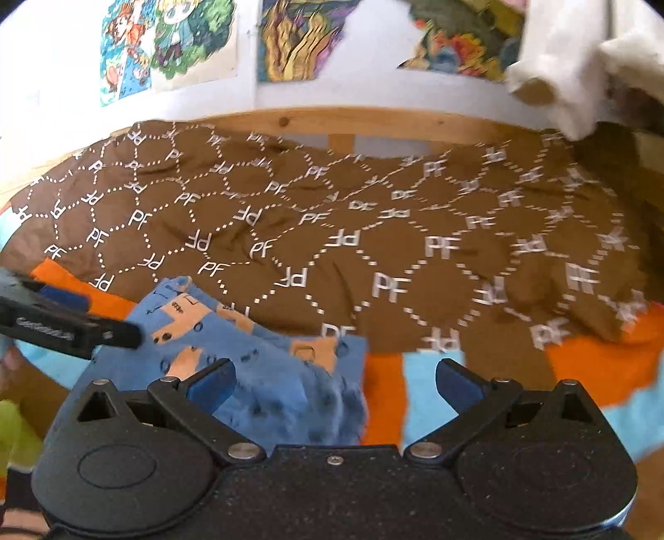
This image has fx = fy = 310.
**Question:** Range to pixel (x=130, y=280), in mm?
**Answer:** 316

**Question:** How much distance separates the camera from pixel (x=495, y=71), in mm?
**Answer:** 434

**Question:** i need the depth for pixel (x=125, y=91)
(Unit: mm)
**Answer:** 575

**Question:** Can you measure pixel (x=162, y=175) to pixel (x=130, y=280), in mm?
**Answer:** 197

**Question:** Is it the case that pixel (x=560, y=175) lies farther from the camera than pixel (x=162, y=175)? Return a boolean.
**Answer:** false

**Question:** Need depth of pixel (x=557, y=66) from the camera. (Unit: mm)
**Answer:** 191

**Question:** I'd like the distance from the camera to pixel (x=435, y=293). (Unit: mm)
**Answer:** 276

